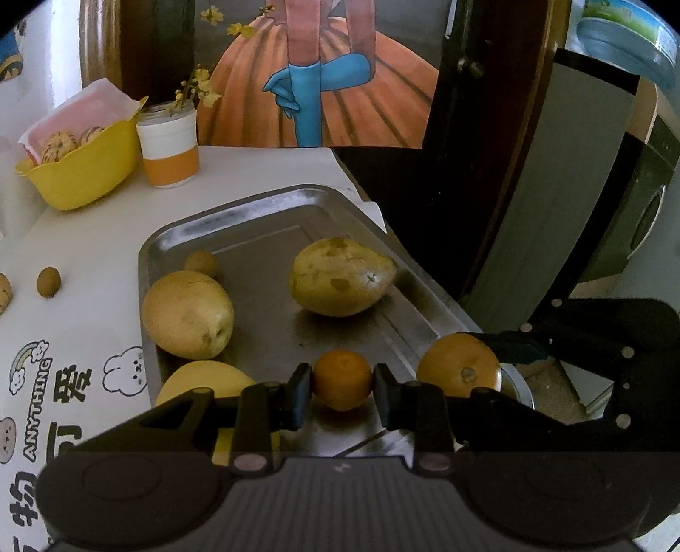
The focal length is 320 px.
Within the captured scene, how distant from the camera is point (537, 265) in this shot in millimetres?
641

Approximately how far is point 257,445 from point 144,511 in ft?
0.11

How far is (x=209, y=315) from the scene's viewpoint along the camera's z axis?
0.532ft

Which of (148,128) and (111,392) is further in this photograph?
(148,128)

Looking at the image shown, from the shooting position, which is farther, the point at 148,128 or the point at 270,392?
the point at 148,128

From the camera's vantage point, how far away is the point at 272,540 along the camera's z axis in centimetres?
3.7

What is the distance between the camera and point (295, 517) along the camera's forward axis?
4.3 centimetres

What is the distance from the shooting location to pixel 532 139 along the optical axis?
56.0 centimetres

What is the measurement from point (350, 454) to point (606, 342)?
0.14 m

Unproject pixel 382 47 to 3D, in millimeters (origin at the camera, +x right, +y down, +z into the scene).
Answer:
(94, -576, 567)

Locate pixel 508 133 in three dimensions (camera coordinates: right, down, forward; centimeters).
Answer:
(40.4, -39.0, 61.6)

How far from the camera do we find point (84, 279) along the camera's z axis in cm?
22.5

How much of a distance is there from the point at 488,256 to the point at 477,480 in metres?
0.86

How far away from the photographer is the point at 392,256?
0.25m

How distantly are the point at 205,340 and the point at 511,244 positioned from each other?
0.76 m

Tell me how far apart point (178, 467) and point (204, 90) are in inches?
13.69

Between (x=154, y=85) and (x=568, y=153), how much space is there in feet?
2.94

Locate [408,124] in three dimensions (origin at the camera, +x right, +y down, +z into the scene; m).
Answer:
(0.175, -0.446, 0.736)

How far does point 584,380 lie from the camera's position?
795 millimetres

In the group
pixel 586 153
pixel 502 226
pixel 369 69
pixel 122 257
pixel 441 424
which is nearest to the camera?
pixel 441 424

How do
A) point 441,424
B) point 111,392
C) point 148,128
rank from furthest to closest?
point 148,128
point 111,392
point 441,424

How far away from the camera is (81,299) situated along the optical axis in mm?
207
